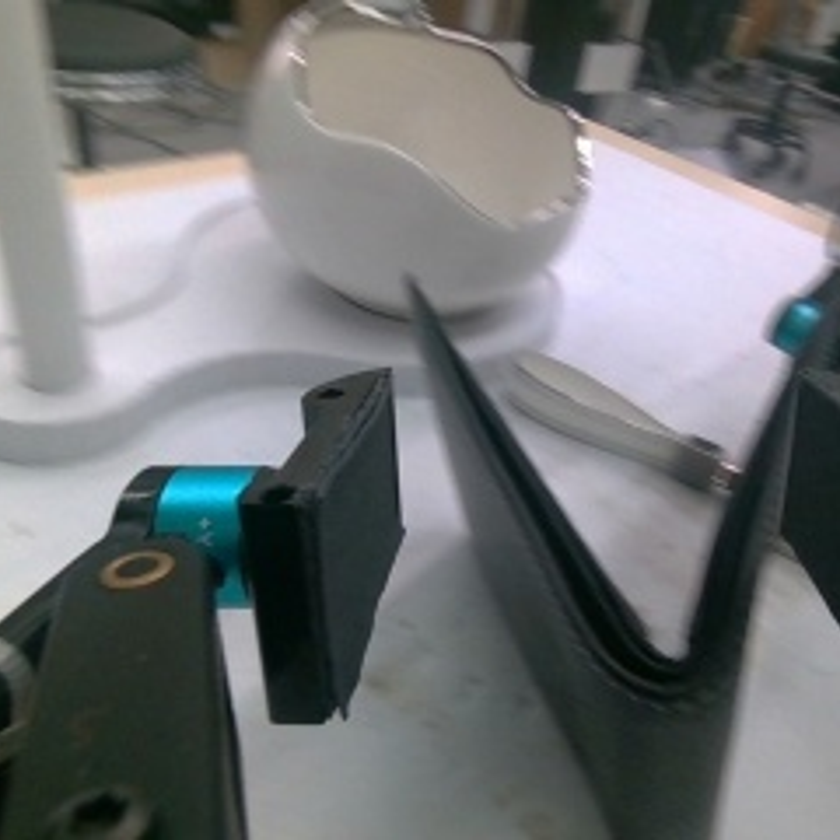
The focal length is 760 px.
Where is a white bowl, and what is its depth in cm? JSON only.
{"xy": [393, 173], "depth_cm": 24.6}
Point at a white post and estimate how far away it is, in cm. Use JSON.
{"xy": [19, 194], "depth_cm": 20.1}
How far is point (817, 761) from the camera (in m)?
0.197
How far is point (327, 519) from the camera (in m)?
0.078
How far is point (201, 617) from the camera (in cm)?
6.2
